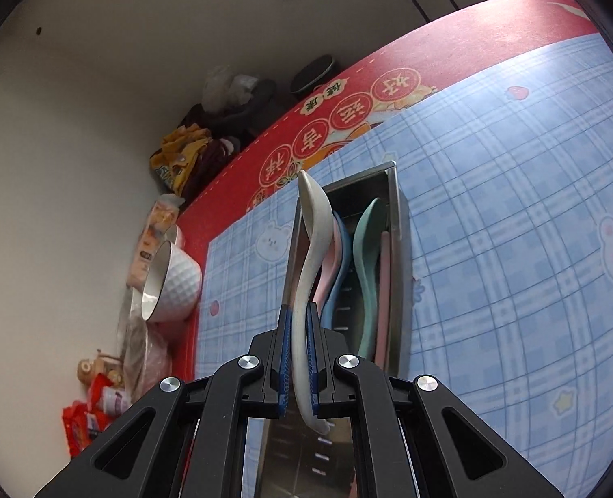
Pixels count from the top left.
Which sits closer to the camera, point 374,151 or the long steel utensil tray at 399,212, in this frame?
Of point 374,151 and the long steel utensil tray at 399,212, nearest the camera position is the long steel utensil tray at 399,212.
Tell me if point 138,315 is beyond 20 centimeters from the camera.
yes
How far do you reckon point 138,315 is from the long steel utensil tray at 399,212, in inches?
Straight-line distance, point 138,315 to the long steel utensil tray at 399,212: 19.6 inches.
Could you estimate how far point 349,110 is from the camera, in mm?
In this image, the depth of point 349,110 is roughly 300 millimeters.
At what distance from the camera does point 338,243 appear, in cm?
Looking through the camera, point 338,243 is about 19.2 centimeters away.
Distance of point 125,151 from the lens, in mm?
Measured from the camera, point 125,151 is 746 millimeters away.
